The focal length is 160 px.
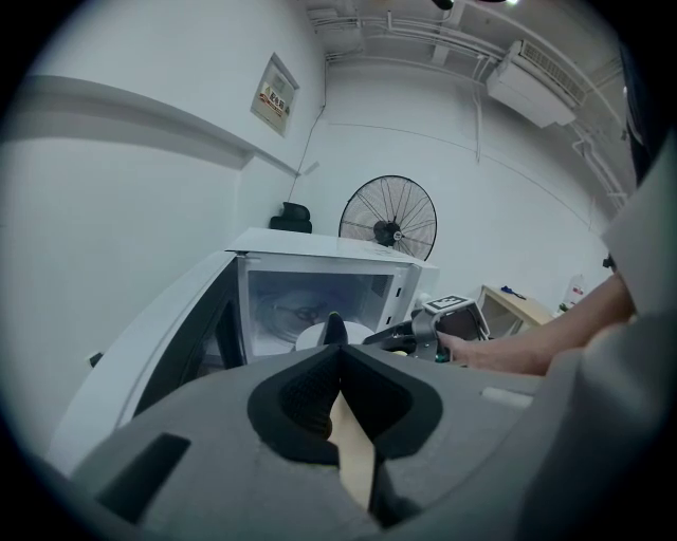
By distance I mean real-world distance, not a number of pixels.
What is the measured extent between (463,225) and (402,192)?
93.0 centimetres

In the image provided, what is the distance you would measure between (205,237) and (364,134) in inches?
68.87

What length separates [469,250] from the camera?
1420 millimetres

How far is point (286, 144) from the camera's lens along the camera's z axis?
3.747 ft

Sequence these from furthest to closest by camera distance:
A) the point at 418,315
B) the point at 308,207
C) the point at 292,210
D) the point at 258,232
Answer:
the point at 308,207
the point at 292,210
the point at 258,232
the point at 418,315

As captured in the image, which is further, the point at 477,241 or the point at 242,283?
the point at 477,241

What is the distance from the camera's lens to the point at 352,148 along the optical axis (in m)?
1.447

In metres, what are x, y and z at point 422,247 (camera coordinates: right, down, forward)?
(0.615, -0.146, 1.078)

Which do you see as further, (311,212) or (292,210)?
(311,212)

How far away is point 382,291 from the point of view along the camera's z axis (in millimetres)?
368

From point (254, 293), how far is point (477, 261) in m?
2.029

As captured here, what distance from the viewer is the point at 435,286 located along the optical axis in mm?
361

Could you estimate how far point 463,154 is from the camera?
48.49 inches

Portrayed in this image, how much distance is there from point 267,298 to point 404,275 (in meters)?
0.393

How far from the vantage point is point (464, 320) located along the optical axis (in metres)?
0.187

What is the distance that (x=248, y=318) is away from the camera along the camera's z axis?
238mm

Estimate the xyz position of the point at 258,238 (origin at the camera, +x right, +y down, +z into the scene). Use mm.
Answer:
(-158, -59, 297)
